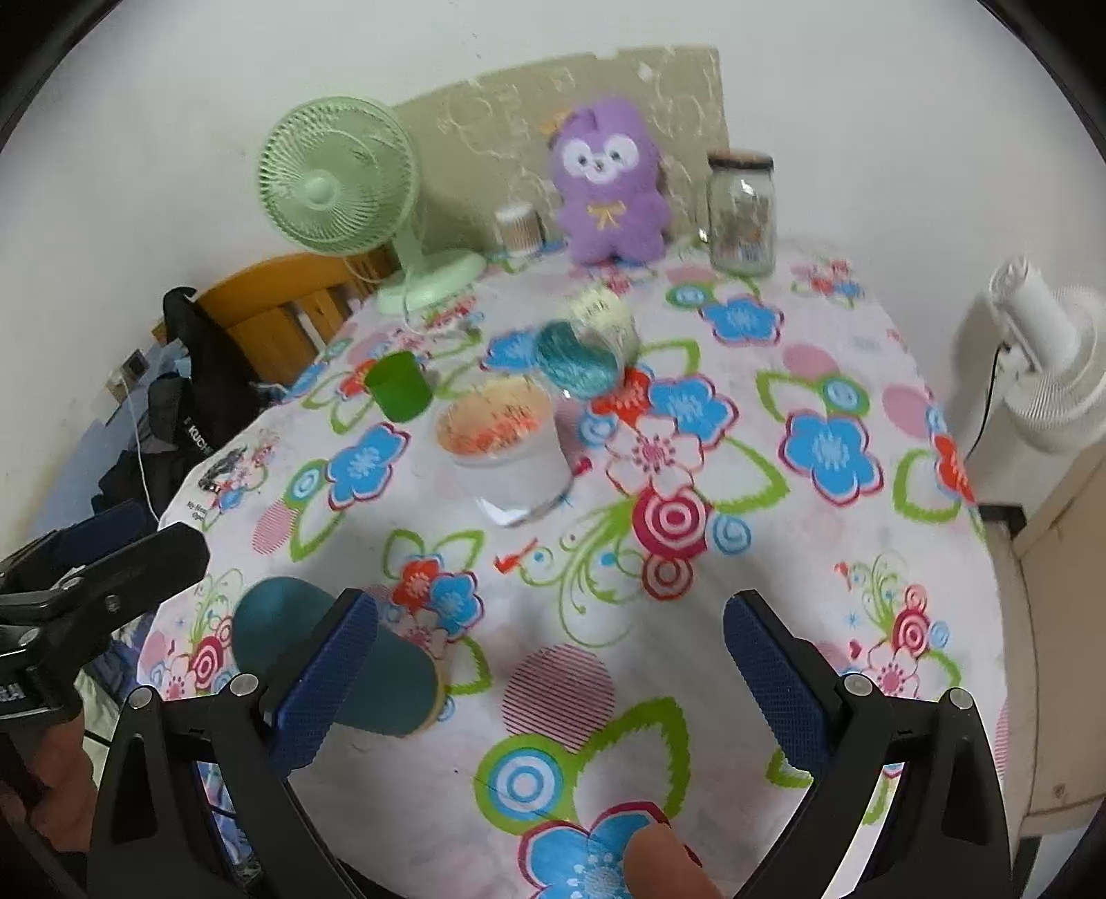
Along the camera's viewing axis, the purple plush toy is 0.397 m out.
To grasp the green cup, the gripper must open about 0.048 m.
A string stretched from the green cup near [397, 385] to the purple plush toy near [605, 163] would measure 0.350 m.
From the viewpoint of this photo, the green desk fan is 0.326 m away.
